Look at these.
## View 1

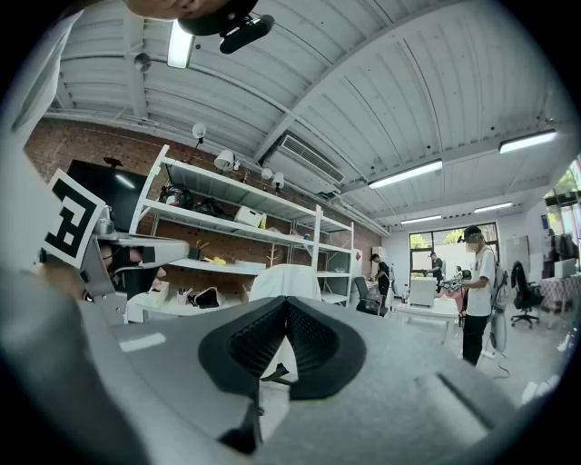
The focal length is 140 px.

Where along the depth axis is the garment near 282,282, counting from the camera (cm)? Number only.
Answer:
70
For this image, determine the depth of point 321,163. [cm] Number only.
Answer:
194
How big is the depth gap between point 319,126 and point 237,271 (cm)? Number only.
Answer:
36
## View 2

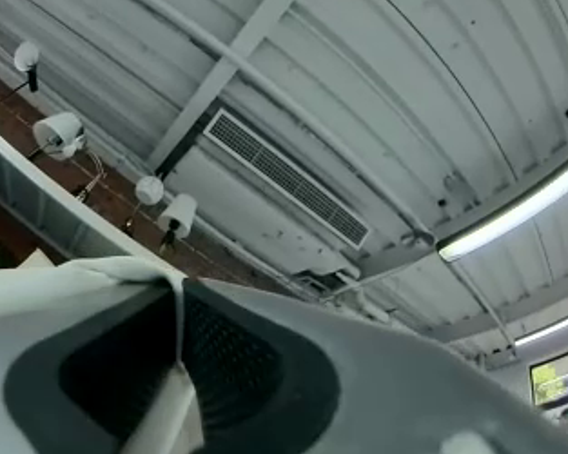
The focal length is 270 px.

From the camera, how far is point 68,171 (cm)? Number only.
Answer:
132
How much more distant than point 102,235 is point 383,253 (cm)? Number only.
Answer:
158
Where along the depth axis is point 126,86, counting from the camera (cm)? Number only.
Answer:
142
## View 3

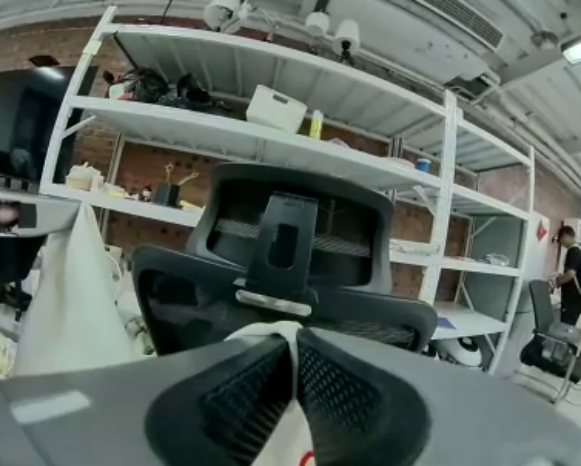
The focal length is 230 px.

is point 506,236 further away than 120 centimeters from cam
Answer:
Yep
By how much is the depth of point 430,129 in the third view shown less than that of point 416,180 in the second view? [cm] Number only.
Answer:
52
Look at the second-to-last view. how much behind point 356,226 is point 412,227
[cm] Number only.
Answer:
33
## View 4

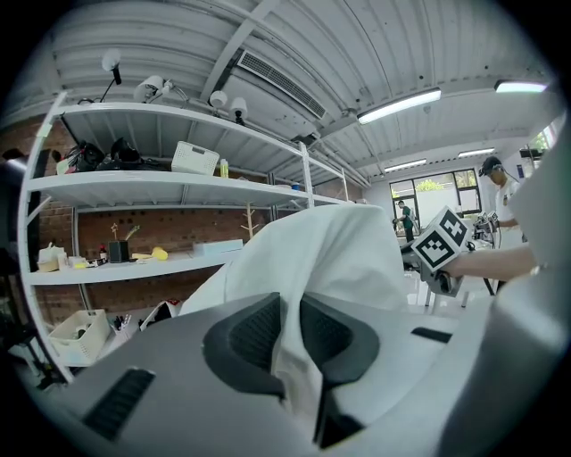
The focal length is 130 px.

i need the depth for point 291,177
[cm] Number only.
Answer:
188
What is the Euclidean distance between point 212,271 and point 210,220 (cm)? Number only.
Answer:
50
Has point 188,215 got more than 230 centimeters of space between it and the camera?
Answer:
Nope
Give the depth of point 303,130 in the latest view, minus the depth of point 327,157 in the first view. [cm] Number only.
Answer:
-41
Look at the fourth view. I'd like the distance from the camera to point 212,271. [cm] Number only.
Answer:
118
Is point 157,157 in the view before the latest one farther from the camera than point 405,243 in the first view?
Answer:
Nope
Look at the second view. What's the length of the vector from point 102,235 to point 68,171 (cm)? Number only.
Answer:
89
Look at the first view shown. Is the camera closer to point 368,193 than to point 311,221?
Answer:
Nope
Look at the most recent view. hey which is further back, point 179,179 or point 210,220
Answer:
point 210,220
